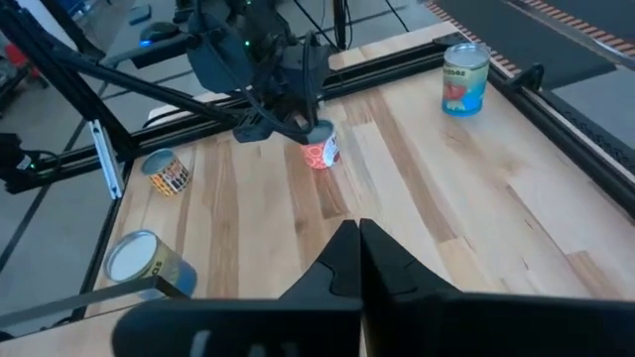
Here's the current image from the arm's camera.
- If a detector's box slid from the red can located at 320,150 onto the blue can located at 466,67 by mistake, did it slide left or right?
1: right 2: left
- 1
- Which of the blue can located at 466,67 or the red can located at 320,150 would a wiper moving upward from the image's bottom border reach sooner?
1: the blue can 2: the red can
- 2
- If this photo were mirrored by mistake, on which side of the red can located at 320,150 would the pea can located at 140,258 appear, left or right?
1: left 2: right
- 2
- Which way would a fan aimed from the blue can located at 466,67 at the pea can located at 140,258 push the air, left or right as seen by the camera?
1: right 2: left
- 2
